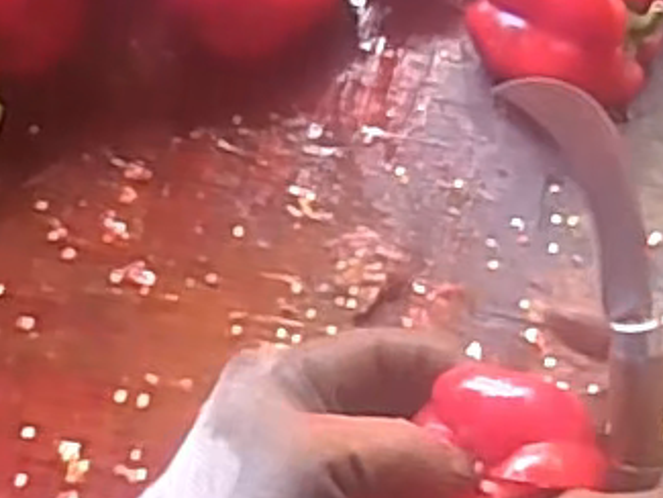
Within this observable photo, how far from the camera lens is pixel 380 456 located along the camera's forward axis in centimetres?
37.0

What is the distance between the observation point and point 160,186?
0.566 meters

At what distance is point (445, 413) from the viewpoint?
0.402 metres

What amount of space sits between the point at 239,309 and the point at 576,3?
20.7 centimetres

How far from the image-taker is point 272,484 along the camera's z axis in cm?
36.6

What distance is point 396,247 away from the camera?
0.534 m

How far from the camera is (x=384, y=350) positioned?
1.336 ft

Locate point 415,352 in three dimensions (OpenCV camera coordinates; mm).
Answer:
(30, 37, 409)

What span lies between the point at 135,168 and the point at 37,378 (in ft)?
0.354

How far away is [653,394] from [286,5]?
0.274 metres

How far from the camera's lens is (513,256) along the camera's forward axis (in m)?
0.526

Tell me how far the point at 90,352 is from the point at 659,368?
276mm

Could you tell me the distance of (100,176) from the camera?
1.887ft

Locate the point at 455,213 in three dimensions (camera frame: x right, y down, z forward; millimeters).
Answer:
(59, -17, 538)

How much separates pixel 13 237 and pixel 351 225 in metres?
0.161

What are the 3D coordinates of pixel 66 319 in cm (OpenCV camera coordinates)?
(-12.0, 3.2, 55.2)

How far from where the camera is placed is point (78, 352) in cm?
54.4

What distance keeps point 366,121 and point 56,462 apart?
0.689 ft
